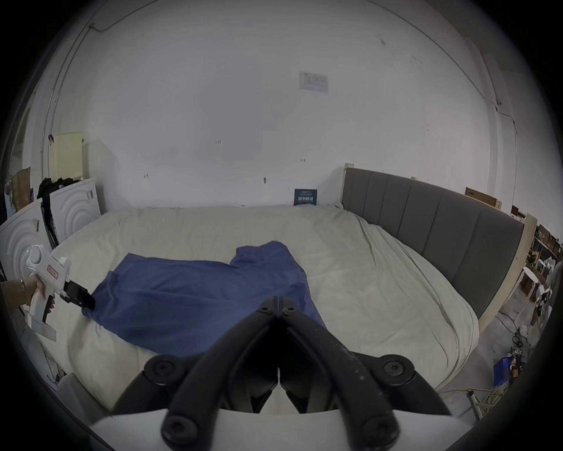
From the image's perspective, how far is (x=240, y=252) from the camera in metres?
0.532

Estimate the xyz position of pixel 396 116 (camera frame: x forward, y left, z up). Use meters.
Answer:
(1.043, -1.036, 0.987)

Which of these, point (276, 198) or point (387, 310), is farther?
point (276, 198)

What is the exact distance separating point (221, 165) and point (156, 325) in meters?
1.055

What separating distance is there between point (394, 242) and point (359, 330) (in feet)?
1.406

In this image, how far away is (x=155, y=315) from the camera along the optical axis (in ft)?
0.905

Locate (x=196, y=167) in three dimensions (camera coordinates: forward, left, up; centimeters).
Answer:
(105.0, 61.6, 42.2)

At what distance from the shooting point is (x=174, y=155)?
0.991 metres

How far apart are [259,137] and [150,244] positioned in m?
0.929

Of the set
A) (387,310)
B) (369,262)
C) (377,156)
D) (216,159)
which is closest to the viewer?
(387,310)

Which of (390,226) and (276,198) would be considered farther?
(276,198)

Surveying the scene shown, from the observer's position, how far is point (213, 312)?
1.047 ft

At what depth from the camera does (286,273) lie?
44.9 cm

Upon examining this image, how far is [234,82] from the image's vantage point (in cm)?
85.6

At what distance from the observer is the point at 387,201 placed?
26.46 inches

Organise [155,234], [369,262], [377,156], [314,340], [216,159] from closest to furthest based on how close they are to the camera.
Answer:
[314,340], [369,262], [155,234], [216,159], [377,156]

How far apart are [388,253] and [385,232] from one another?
0.148m

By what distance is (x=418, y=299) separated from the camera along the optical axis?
1.112 feet

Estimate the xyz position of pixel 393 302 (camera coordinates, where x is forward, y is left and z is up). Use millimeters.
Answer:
(350, -301, -205)

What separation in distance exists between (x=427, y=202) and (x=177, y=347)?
0.814m

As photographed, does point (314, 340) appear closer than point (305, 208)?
Yes

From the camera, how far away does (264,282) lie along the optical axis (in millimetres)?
423

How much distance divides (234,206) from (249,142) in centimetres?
46.4
